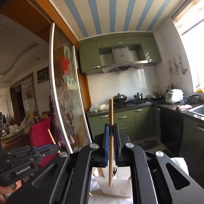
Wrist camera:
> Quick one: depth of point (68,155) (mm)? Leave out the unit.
67
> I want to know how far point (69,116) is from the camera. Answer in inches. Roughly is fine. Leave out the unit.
46
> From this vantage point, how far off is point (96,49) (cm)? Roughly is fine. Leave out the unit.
184
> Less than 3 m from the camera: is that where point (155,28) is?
Yep.
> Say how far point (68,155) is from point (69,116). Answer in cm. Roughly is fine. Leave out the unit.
118
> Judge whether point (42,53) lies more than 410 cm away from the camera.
Nope.
